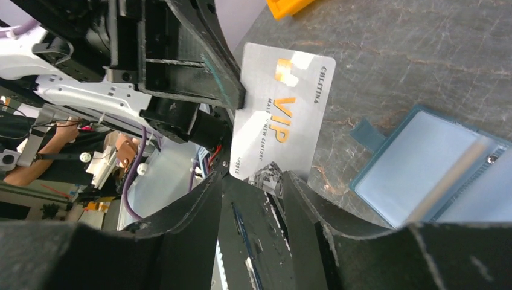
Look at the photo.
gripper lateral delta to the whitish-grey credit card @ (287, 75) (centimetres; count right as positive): 1.8
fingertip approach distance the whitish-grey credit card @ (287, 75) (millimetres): 34
